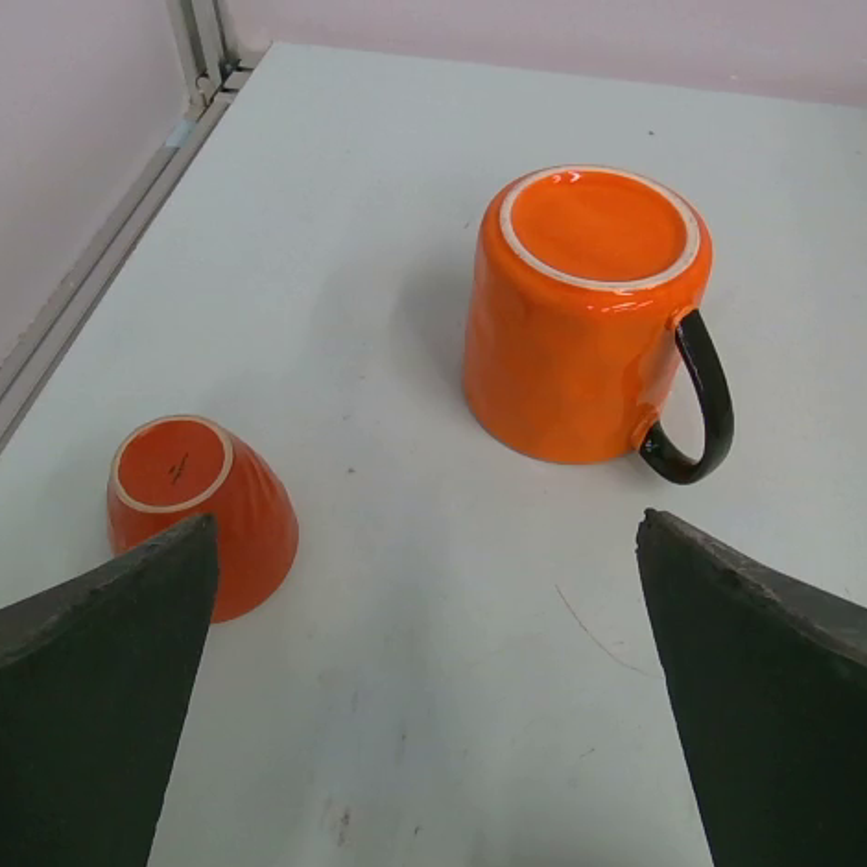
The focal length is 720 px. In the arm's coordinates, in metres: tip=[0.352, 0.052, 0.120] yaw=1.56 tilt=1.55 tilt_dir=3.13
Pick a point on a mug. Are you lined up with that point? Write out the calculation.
Mug: pixel (583, 318)
Spot straight below the gripper: (431, 709)
Offset right in the image: about 0.050 m
Offset up in the image: about 0.099 m
Image right, in the arm's axes = (cos(yaw), sin(yaw)) = (cos(1.56), sin(1.56)) = (0.011, 1.000)
Image up, in the arm's axes = (-sin(yaw), cos(yaw)) = (-1.000, 0.011)
Move = offset right * image right + offset up * image up = 0.050 * (0.011, 1.000) + 0.099 * (-1.000, 0.011) = (-0.098, 0.051) m
New position = tip + move = (0.352, 0.052) + (-0.098, 0.051) = (0.254, 0.103) m
Length of the move = sqrt((-0.098)^2 + 0.051^2) = 0.110 m
Lined up (within 0.02 m)? 0.110 >= 0.02, so no
